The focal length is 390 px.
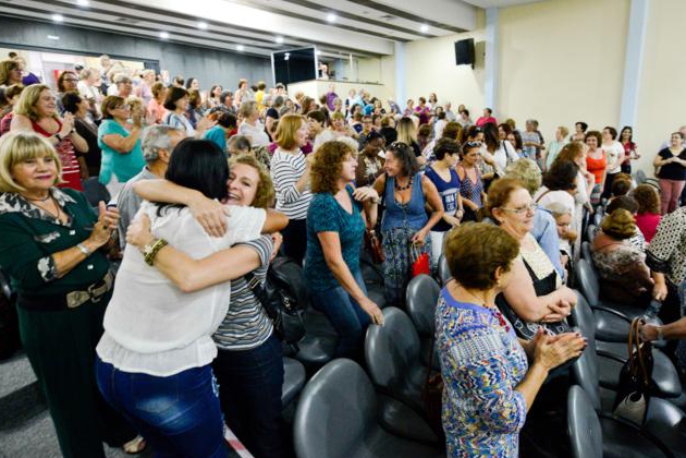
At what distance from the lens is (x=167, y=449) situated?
1304mm

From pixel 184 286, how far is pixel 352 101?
1052cm

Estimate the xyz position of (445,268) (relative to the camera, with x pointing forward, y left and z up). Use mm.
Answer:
(2685, -716, -267)

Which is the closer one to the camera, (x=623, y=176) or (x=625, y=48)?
(x=623, y=176)

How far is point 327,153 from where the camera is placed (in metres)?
2.03

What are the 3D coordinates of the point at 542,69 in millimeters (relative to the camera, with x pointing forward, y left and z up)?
(8836, -4774, 3810)

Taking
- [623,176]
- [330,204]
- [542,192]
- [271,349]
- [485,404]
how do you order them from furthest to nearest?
[623,176], [542,192], [330,204], [271,349], [485,404]

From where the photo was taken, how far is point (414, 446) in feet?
5.57

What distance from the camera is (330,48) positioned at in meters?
13.1

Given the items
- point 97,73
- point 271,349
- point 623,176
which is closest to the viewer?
point 271,349

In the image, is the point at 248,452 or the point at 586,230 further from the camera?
the point at 586,230

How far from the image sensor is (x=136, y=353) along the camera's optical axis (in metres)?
1.15

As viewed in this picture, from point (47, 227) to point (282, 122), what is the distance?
1.65 meters

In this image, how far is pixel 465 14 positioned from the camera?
9.73m

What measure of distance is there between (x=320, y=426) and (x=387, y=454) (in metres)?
0.41

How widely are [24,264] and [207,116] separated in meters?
3.24

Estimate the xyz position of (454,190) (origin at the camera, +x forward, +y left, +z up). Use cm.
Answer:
(311, -91, 32)

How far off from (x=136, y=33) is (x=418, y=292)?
38.8 ft

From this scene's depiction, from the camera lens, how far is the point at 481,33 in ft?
33.1

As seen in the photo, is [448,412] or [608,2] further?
[608,2]

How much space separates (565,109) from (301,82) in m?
7.29

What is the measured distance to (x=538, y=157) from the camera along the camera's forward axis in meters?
7.66

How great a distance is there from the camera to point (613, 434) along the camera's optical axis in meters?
1.75
